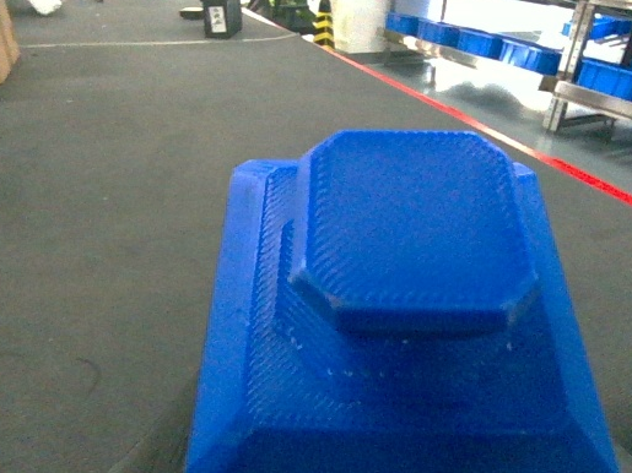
Q: Could you check which is nearer to the camera, the dark belt at 71,206 or the spot at pixel 206,20? Answer in a sentence.
A: The nearer one is the dark belt at 71,206.
Q: How far away does the spot at pixel 117,364 sit from the point where this was shot in millimeters? Answer in a sentence.
A: I'd estimate 370 mm.
Q: Which sits closer to the camera, the spot at pixel 523,184 or the spot at pixel 150,368, in this frame? Answer in a sentence.
A: The spot at pixel 523,184 is in front.
Q: How far into the scene is the spot at pixel 165,223, counting from the camera in millimeters? Tell me briefly.
A: Maybe 546 mm.
Q: Estimate depth: the spot at pixel 436,168. (Unit: millimeters) Tell me briefly.
A: Close to 66 mm.
Q: Is distance camera to the spot at pixel 585,253 smaller than 980 mm? Write 1 for yes and 0 for no.
A: 1
